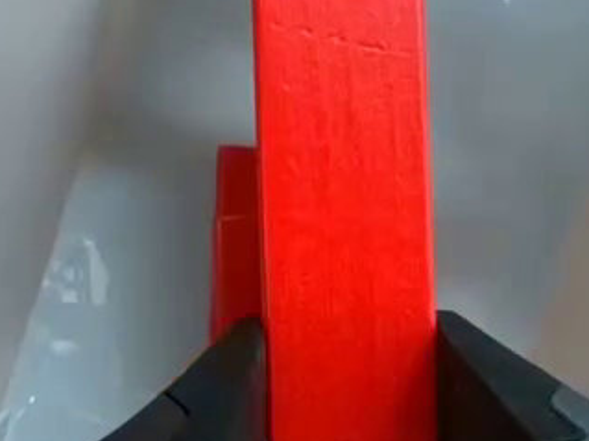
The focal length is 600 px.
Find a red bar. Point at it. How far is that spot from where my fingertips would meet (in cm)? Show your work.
Where the fingertips would meet: at (343, 339), depth ≈ 10.9 cm
Red bar: at (344, 181), depth ≈ 9.2 cm
Ahead = object depth − fingertip depth = 9.2 − 10.9 = -1.7 cm
Right of the fingertips ≈ -0.2 cm
Down from the fingertips ≈ -2.7 cm
Total distance = √(ahead² + right² + down²) = √((-1.7)² + (-0.2)² + (-2.7)²) = 3.2 cm
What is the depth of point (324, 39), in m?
0.09
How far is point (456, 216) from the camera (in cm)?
15.5
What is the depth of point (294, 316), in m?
0.09
